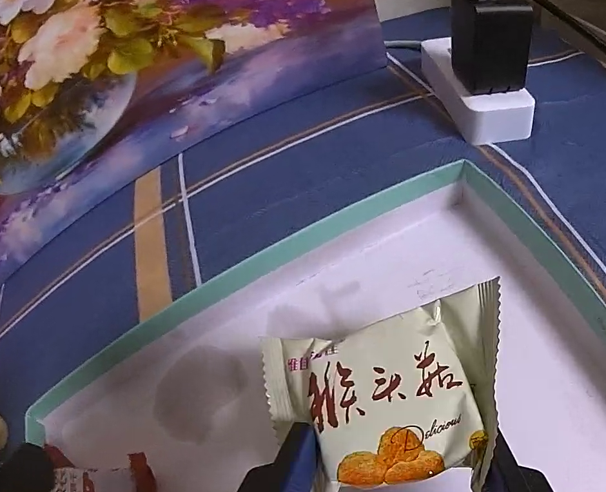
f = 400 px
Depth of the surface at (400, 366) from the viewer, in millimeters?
107 millimeters
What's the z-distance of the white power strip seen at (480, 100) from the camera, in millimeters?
224 millimeters
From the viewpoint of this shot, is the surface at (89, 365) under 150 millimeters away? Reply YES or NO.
NO
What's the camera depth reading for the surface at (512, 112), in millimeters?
219 millimeters
